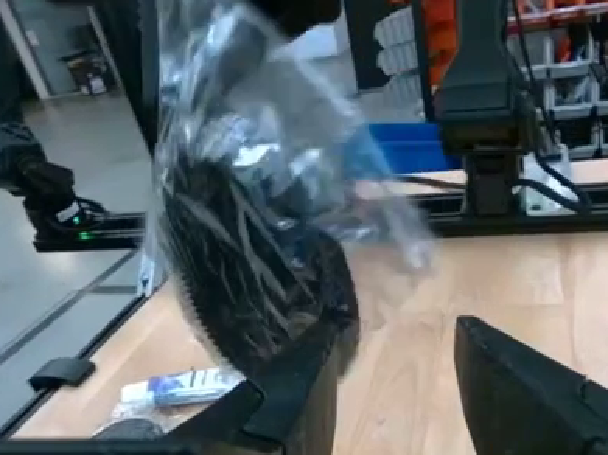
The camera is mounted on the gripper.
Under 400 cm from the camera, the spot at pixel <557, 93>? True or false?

True.

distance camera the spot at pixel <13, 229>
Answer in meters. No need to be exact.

Close to 3.55 m.

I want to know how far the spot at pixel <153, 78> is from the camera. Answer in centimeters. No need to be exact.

I'd say 14 cm.

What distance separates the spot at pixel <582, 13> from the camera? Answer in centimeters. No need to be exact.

It's 173 cm away.

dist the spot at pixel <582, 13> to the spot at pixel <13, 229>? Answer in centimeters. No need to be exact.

I get 355 cm.

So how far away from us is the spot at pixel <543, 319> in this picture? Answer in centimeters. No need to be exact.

It's 38 cm away.

